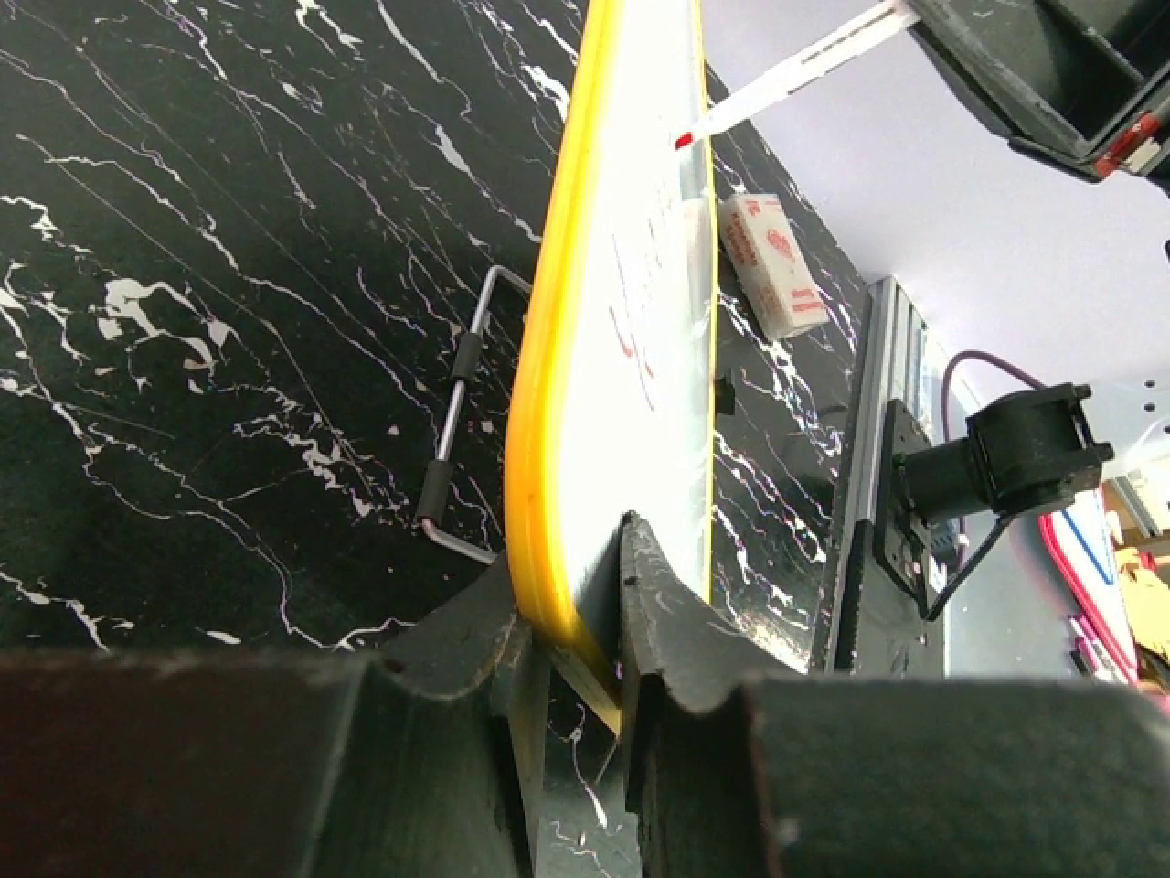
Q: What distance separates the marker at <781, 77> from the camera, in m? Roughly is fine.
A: 0.22 meters
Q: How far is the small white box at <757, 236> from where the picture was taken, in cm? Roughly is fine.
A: 54 centimeters
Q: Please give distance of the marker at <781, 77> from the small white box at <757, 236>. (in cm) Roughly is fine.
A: 33 centimeters
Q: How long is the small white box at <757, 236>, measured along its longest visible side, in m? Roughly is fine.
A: 0.12 meters
